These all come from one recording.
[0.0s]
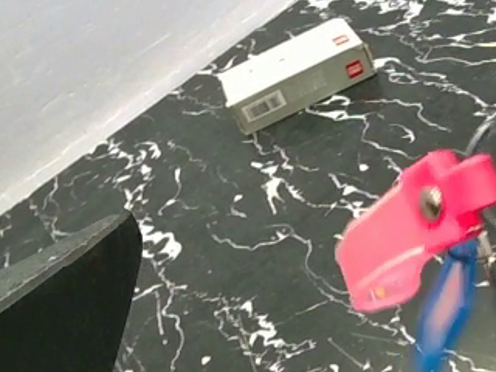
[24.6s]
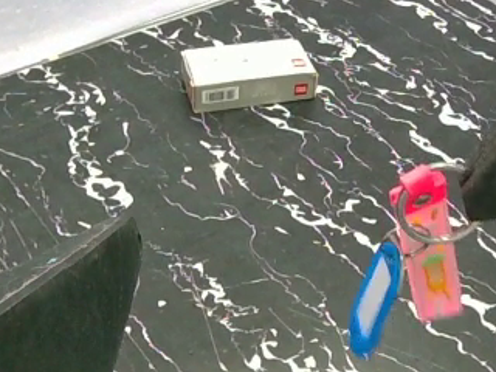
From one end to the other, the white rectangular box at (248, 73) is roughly 113mm.
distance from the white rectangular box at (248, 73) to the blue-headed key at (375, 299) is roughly 359mm
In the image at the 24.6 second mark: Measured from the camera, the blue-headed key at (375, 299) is 209mm away.
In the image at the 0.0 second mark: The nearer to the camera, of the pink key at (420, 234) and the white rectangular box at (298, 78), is the pink key.
